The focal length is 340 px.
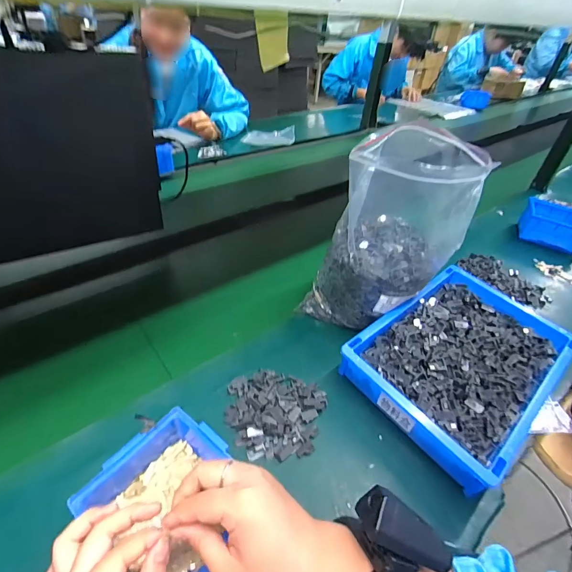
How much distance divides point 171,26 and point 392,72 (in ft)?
4.370

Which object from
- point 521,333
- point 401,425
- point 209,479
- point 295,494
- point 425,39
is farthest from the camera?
point 425,39

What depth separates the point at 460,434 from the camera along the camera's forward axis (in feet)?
1.350

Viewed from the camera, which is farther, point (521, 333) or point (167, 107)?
point (167, 107)

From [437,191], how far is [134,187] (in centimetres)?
52.9

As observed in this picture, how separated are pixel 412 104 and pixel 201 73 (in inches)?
53.49

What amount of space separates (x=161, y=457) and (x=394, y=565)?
0.255 meters

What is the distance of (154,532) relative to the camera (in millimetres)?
261

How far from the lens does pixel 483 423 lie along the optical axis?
0.429m

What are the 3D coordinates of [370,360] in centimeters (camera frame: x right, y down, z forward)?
(11.8, 10.4, 48.4)

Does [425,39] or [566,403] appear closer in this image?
[566,403]

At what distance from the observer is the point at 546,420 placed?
48.4 centimetres

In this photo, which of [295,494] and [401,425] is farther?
[401,425]

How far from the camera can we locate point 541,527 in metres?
1.002

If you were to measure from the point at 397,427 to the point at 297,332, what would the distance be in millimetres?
189

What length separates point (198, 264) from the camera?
2.670ft

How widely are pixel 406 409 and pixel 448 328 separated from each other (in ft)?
0.613

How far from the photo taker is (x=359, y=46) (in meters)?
1.907

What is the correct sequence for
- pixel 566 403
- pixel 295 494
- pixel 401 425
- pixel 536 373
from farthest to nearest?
pixel 566 403 > pixel 536 373 > pixel 401 425 > pixel 295 494

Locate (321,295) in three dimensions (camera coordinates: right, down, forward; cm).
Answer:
(5.8, 1.4, 56.2)

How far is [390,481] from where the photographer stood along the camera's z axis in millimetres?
412

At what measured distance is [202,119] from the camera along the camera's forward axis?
1.112 meters

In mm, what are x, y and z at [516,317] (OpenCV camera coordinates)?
(374, 49, 561)
